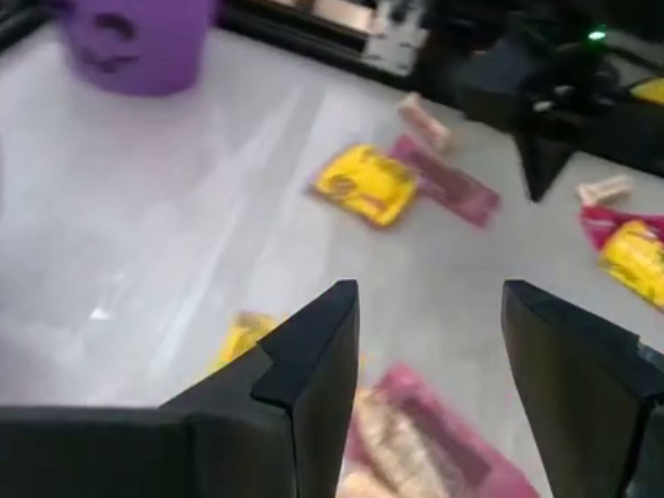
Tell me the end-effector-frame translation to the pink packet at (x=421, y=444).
right 0.009 m, down 0.155 m, forward 0.124 m

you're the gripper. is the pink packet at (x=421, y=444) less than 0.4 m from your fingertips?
yes

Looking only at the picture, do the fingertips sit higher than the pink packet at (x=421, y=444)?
yes

